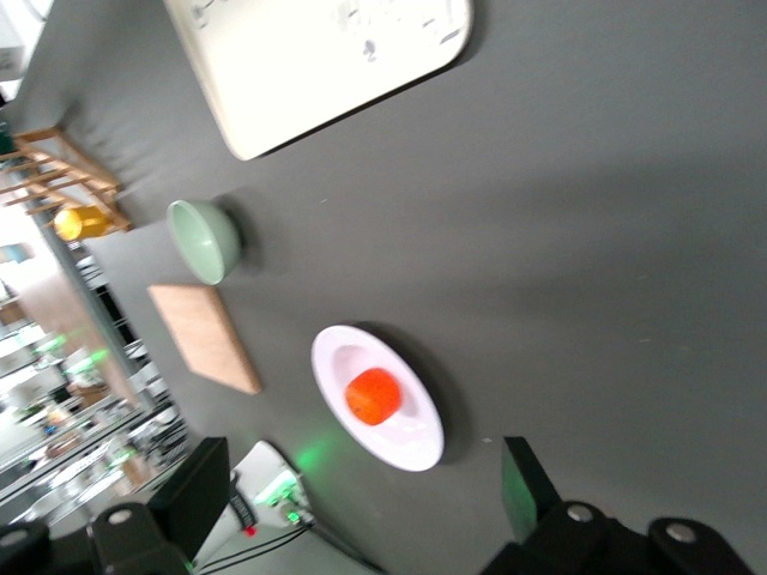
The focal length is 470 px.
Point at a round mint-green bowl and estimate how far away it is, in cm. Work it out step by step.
Position in the image: (206, 260)
Edges: (186, 200), (227, 275)
Span in pixels = √((227 - 186)² + (275 - 200)²) = 85 px
Real span ≈ 11.9 cm
Depth = focal length · real span / span in pixels = 470 · 11.9 / 85 = 65.8 cm
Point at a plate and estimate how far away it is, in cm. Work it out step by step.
Position in the image: (409, 440)
Edges: (326, 329), (429, 467)
Span in pixels = √((429 - 326)² + (467 - 329)²) = 172 px
Real span ≈ 21.4 cm
Depth = focal length · real span / span in pixels = 470 · 21.4 / 172 = 58.5 cm
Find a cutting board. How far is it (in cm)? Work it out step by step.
Position in the image: (193, 312)
Edges: (179, 285), (230, 386)
Span in pixels = √((230 - 179)² + (386 - 285)²) = 113 px
Real span ≈ 24.8 cm
Depth = focal length · real span / span in pixels = 470 · 24.8 / 113 = 103.2 cm
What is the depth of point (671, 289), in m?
0.320
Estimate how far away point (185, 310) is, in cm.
100.6
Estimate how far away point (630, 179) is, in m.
0.305
